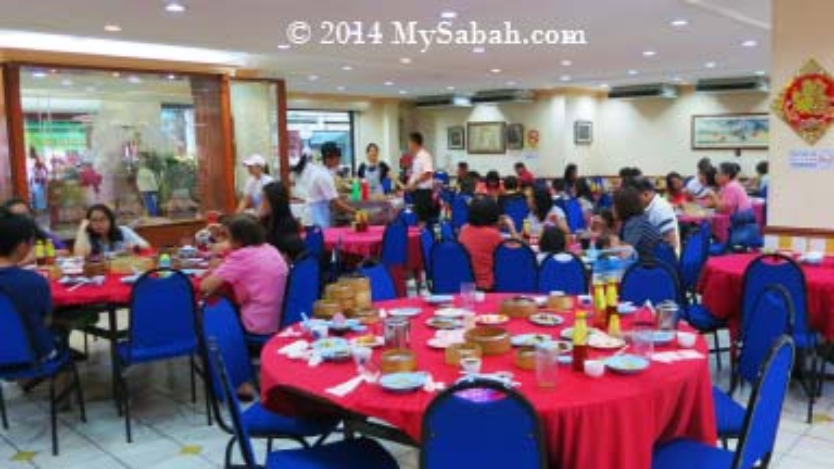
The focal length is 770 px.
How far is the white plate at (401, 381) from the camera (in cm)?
255.9
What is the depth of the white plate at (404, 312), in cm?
368.8
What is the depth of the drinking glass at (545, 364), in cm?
251.8
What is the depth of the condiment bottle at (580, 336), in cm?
268.8
